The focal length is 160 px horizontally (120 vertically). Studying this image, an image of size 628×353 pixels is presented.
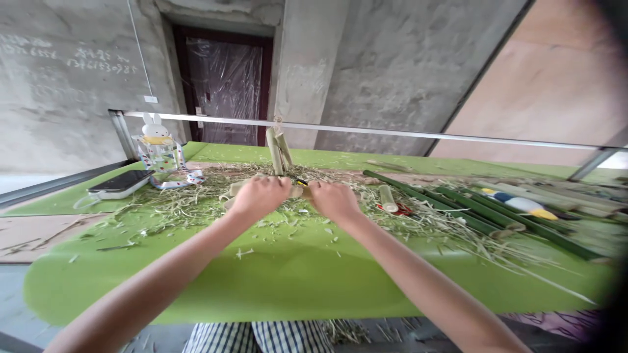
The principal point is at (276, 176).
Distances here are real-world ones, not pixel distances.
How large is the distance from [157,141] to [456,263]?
862 mm

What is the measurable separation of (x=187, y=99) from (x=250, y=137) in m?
0.893

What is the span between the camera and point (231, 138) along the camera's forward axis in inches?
86.91

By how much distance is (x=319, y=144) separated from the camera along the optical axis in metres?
2.327

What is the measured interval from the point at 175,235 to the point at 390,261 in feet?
1.179

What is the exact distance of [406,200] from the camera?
0.524 metres

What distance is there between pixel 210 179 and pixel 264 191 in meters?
0.366

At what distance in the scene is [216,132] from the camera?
2.159 meters

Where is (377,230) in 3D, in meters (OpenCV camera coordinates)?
(0.156, 0.112, 0.242)

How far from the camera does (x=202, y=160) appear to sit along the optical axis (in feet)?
2.634

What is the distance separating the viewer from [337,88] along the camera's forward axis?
1962 mm

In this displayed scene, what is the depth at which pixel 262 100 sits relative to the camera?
1.824 m

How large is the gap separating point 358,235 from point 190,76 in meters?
2.380

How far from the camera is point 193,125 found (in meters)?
2.033

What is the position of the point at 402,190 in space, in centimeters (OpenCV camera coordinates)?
(47.2, 7.4, 58.4)

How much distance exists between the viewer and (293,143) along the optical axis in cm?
176.9

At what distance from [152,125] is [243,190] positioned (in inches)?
20.62

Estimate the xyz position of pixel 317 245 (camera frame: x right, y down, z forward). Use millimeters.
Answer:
(77, 170, 288)
